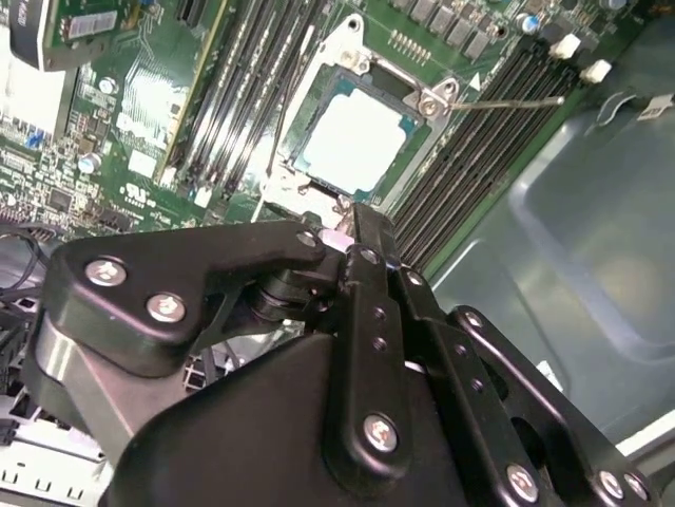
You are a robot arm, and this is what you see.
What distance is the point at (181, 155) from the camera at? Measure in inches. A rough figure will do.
Looks like 9 in.
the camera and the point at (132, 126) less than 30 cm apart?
yes
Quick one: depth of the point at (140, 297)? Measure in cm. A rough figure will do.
7 cm.
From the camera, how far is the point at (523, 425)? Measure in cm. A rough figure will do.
10 cm.
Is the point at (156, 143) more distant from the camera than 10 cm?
yes
